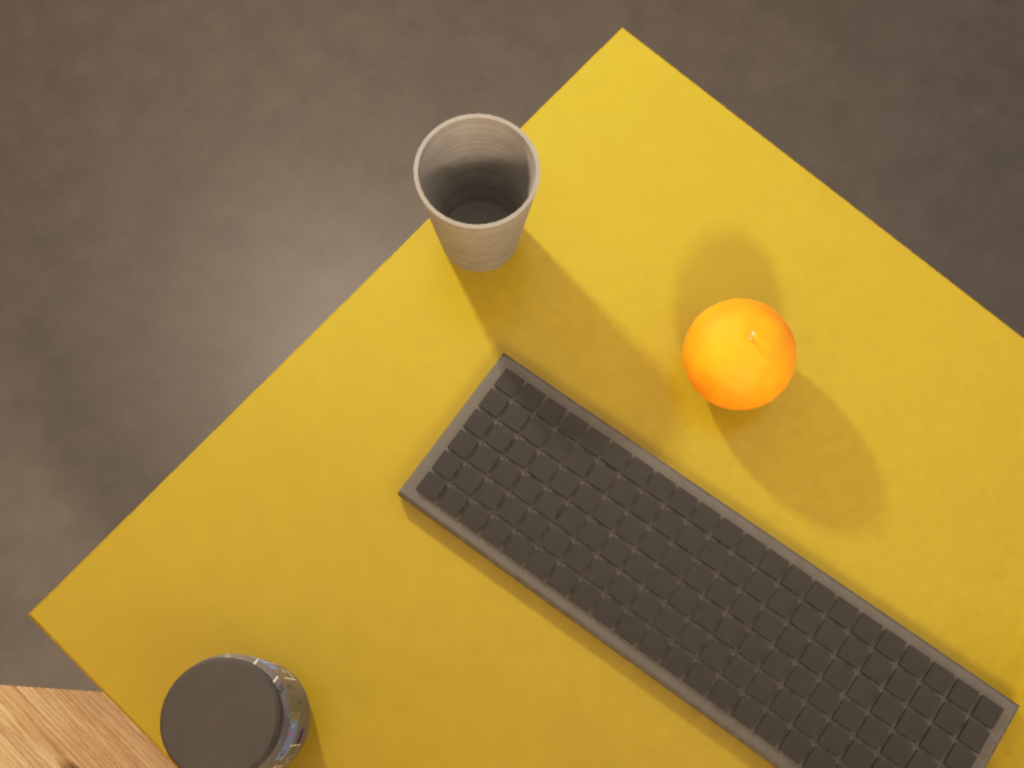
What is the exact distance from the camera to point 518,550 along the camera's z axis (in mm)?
796

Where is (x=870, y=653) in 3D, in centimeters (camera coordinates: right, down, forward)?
(24.7, 18.6, 78.2)

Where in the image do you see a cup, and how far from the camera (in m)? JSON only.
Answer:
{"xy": [477, 187], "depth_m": 0.868}

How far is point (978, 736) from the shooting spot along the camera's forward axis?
76.4 centimetres

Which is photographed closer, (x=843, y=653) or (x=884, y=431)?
(x=843, y=653)

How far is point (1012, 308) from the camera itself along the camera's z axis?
1.709m

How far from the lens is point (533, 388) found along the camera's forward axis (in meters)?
0.830

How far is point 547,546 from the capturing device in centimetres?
79.7

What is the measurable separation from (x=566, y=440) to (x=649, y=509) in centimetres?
7.7

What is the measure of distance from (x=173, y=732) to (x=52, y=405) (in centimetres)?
109.2

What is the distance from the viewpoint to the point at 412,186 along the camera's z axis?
1.754 m

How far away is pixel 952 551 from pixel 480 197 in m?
0.437

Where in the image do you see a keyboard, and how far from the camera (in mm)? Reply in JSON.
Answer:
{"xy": [695, 589], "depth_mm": 793}

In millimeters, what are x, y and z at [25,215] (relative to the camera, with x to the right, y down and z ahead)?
(-743, -257, 1733)

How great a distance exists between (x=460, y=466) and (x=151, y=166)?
3.769ft

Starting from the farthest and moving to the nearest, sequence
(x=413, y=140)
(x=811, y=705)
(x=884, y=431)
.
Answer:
(x=413, y=140)
(x=884, y=431)
(x=811, y=705)

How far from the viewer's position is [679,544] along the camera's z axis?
799mm

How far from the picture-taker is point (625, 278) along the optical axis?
0.873 m
